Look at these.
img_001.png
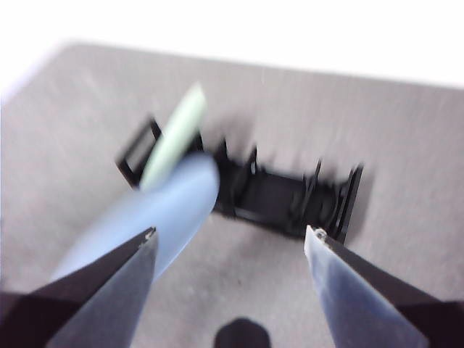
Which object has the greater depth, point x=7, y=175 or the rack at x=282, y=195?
Point x=7, y=175, by depth.

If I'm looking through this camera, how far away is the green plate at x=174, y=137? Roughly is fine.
It's about 49cm away.

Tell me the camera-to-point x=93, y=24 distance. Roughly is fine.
I'd estimate 94cm.

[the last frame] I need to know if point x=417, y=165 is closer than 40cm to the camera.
no

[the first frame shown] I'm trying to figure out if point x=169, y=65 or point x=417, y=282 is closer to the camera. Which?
Looks like point x=417, y=282.

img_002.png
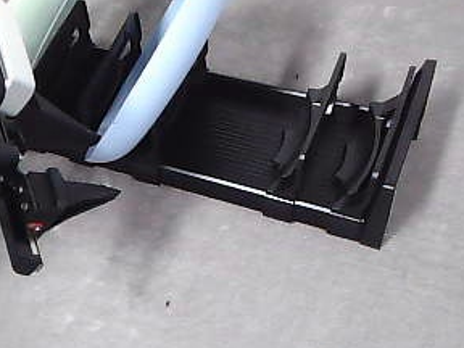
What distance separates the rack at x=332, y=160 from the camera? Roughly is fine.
That's 59cm.

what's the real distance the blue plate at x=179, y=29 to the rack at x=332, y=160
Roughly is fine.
Around 19cm, point to point.

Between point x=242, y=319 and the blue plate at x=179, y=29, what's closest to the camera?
The blue plate at x=179, y=29 is nearer the lens.

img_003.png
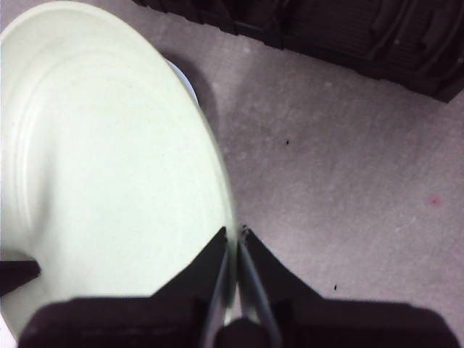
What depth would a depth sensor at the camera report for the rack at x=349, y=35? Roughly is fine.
Around 35cm.

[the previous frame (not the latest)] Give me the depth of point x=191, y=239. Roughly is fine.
It's roughly 57cm from the lens.

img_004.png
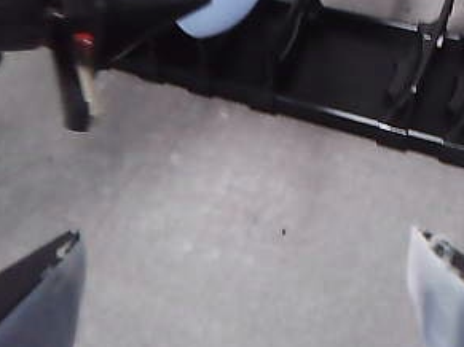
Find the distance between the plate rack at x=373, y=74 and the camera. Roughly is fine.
Close to 60cm.

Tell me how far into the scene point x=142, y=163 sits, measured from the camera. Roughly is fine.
It's roughly 60cm from the lens.

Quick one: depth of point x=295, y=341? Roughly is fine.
Approximately 51cm.

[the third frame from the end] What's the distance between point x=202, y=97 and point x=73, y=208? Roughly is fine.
That's roughly 21cm.

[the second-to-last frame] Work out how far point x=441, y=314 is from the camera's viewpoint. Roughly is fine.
Depth: 32cm.

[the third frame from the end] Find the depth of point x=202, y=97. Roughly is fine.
It's about 63cm away.

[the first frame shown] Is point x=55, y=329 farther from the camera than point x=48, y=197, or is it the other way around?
Probably point x=48, y=197.

